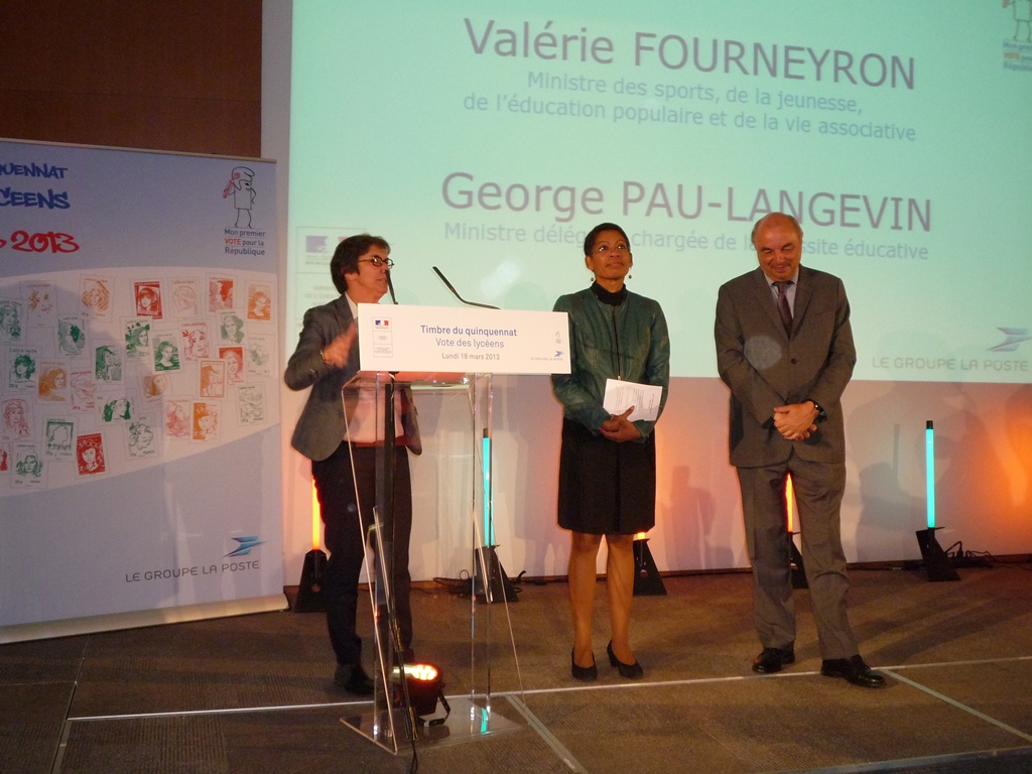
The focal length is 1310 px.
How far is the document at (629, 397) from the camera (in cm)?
483.0
